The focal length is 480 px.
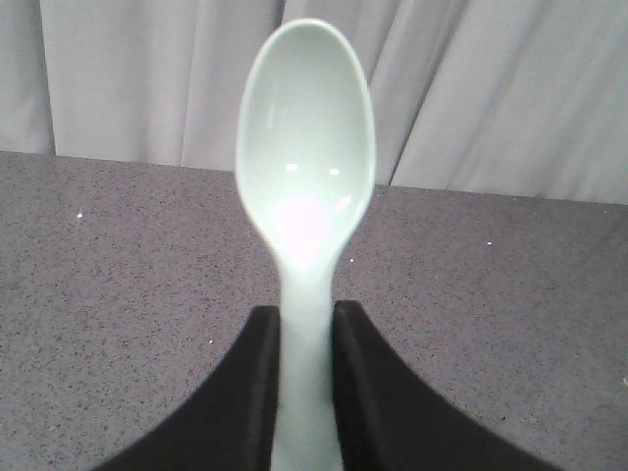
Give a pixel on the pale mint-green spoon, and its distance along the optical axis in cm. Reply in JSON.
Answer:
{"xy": [306, 147], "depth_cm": 13.6}

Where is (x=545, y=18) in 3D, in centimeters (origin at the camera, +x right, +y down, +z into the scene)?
(33.0, -26.9, 66.8)

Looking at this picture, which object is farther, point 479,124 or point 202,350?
point 479,124

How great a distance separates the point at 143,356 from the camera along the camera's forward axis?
461mm

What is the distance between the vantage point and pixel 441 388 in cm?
50.6

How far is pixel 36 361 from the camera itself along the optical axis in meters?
0.44

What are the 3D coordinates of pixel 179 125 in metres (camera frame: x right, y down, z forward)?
(-0.171, -0.124, 0.670)

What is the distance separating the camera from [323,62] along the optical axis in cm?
13.4

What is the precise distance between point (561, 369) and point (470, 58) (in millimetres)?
405

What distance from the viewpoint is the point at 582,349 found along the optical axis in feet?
1.93

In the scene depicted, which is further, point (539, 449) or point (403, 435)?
point (539, 449)

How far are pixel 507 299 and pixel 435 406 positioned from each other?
61.1 centimetres

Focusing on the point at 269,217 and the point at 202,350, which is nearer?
the point at 269,217

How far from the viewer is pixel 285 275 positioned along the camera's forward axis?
11.9 centimetres

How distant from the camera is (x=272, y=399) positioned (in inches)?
3.65

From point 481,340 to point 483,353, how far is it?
18mm

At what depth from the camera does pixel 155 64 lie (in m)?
0.62

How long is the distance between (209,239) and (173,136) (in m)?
0.18
